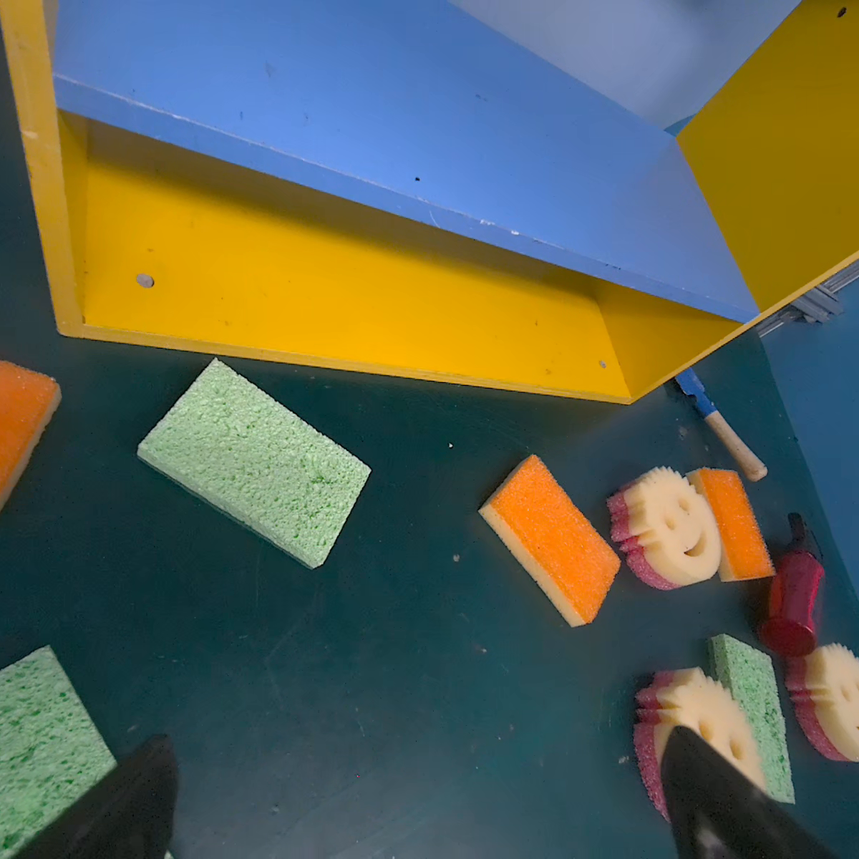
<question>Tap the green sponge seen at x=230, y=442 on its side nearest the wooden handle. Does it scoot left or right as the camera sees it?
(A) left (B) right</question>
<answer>A</answer>
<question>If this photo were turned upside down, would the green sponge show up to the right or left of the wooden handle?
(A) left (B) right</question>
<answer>B</answer>
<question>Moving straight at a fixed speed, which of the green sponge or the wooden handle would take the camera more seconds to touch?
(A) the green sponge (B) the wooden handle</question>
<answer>B</answer>
